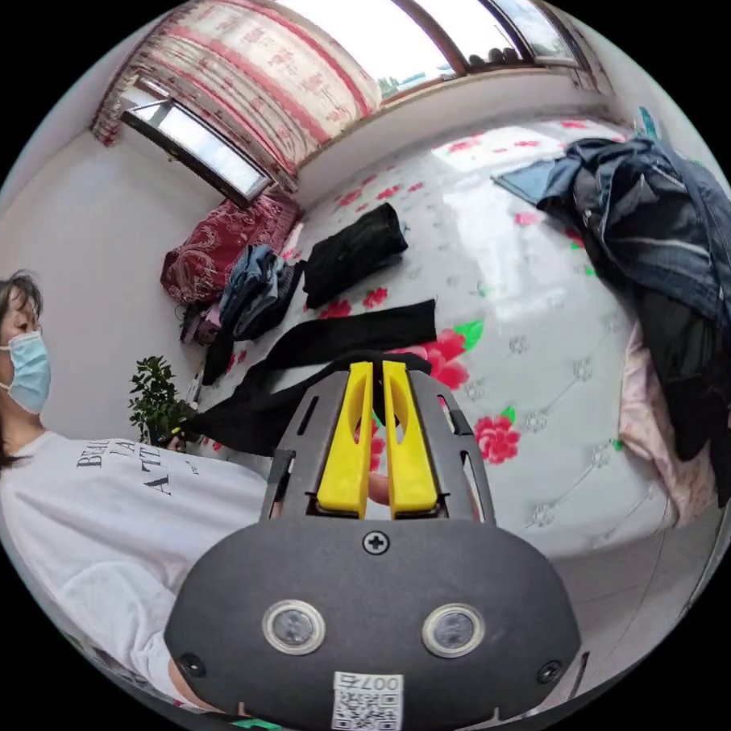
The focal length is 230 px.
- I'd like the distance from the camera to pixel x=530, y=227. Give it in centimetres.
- Roughly 45.5 centimetres.
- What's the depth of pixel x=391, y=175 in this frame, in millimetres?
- Somewhere near 1135 millimetres.
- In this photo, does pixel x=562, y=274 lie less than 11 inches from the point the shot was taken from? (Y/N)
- N
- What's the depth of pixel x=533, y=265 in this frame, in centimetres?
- It's 41.6 centimetres away.
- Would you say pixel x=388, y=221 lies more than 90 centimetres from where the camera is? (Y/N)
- N
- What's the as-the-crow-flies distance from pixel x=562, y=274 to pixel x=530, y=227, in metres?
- It's about 0.200 metres.
